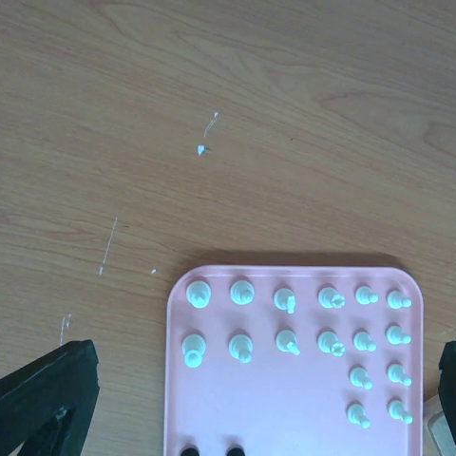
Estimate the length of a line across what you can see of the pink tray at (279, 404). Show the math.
Physical size ≈ 22.0 cm
Edge pixels: (166, 360), (422, 360)
Size in the image = 422 − 166 = 256 px
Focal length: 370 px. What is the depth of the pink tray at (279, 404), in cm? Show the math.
Distance = focal length × physical size ÷ size in the image = 370 × 22.0 ÷ 256 = 31.8 cm
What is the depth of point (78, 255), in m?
0.290
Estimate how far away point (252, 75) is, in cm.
32.3
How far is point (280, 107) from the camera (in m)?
0.326
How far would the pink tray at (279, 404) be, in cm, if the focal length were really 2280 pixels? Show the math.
Distance = focal length × physical size ÷ size in the image = 2280 × 22.0 ÷ 256 = 195.9 cm
